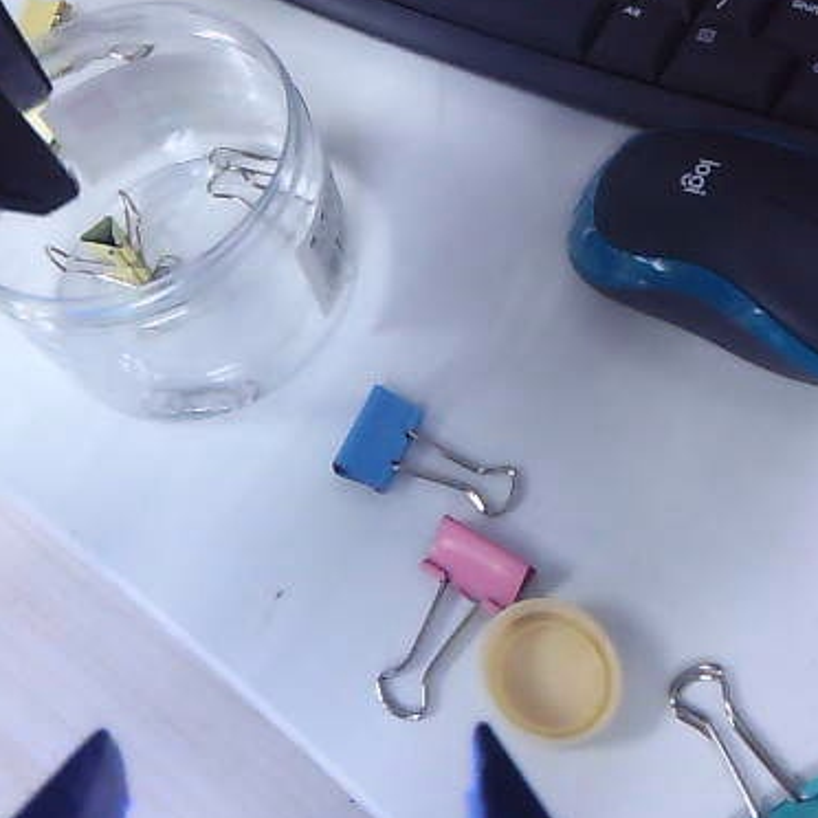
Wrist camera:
> is the round yellowish cap seen at column 550, row 662 thinner than 20 mm across
no
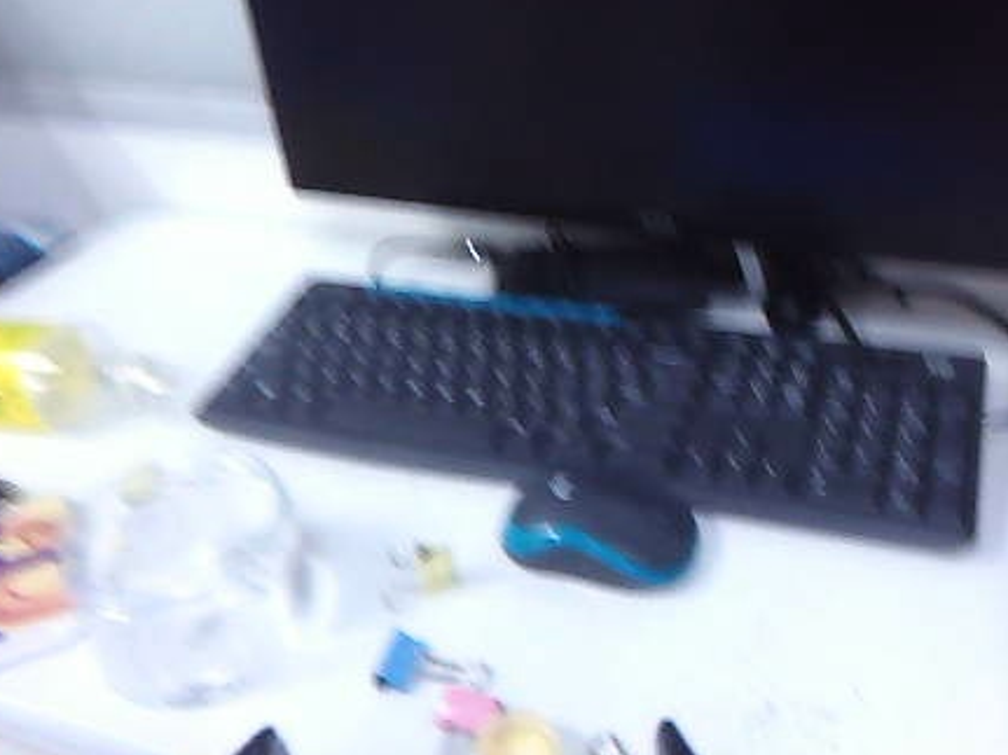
> is the mouse seen at column 613, row 531 thinner than 100 mm across
yes
